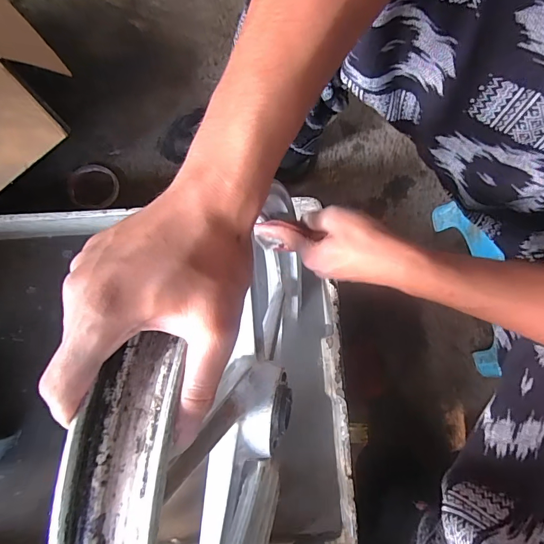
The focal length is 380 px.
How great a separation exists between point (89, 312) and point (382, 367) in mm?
542

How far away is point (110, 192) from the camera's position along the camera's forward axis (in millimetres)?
690

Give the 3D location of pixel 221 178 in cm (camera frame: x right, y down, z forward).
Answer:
(-2.4, -4.5, 18.4)

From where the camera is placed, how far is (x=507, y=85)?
302 mm

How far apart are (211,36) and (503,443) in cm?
78.6

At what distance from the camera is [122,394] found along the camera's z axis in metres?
0.201

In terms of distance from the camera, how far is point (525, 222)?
419 millimetres

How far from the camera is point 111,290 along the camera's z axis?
0.173 metres

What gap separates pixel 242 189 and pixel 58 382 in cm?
12.3

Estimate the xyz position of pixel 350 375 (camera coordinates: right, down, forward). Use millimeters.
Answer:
(127, 166, 618)

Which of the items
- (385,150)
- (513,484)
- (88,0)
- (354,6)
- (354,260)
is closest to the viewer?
(354,6)

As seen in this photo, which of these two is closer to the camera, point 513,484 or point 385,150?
point 513,484

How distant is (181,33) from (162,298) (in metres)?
0.750

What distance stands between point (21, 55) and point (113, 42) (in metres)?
0.215

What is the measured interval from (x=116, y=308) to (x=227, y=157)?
0.284ft

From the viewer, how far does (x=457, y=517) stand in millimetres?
253

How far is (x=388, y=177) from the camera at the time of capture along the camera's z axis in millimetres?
679

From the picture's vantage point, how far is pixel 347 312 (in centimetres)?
62.9

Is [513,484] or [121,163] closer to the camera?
[513,484]

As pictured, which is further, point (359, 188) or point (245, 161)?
point (359, 188)

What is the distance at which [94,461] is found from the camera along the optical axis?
0.191m

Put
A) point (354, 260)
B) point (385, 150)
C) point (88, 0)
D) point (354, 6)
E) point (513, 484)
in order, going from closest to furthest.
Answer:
point (354, 6) < point (513, 484) < point (354, 260) < point (385, 150) < point (88, 0)

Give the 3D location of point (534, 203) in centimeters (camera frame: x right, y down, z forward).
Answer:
(26.8, -7.0, 39.1)
